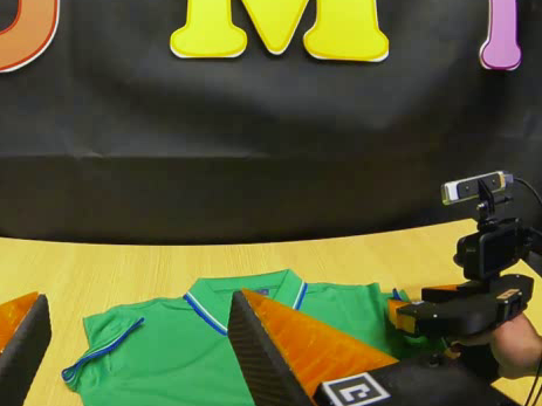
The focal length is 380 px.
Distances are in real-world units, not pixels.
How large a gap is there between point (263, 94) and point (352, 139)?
174mm

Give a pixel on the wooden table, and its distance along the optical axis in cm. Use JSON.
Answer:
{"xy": [114, 277], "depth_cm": 52.5}

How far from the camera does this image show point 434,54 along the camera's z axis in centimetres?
55.9

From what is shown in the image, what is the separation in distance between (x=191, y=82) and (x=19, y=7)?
0.986 ft

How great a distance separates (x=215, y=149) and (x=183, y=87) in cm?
11.8

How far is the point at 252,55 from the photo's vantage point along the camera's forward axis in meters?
0.506

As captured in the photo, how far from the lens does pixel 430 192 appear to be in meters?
0.691

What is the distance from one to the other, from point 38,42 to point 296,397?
57.4 centimetres

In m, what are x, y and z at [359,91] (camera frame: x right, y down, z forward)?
(0.152, -0.192, 0.569)

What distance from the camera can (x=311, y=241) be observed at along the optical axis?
2.202 ft

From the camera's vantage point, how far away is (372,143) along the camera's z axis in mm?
618

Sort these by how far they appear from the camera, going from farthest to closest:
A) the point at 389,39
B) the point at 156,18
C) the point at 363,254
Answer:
the point at 363,254 → the point at 389,39 → the point at 156,18

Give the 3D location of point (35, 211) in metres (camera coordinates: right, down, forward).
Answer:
(-0.396, 0.026, 0.548)

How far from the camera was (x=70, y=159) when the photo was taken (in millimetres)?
515

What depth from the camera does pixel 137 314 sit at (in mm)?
465

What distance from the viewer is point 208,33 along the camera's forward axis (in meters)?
0.477

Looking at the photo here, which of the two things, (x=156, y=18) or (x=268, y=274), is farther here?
(x=268, y=274)

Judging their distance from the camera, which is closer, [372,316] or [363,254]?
[372,316]
